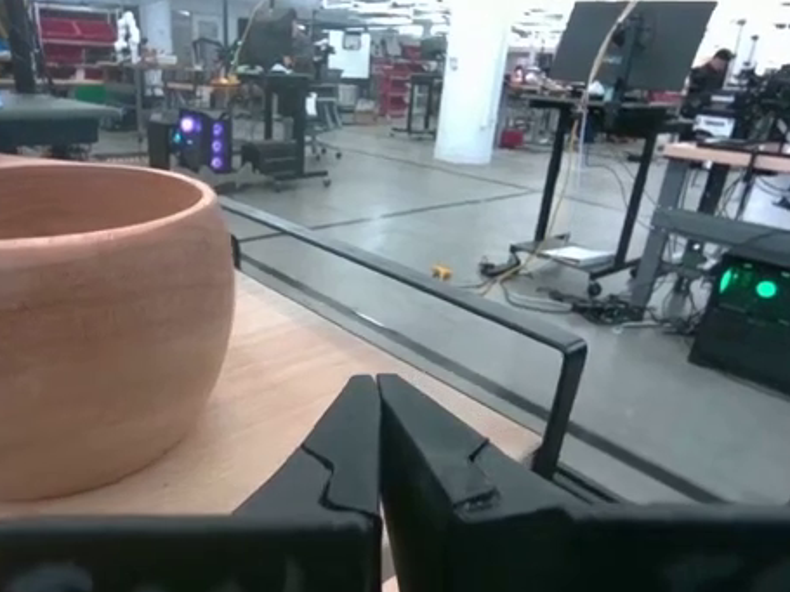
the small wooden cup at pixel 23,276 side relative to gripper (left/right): left
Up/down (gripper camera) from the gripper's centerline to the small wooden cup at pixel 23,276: up
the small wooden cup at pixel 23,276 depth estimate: 0.101 m
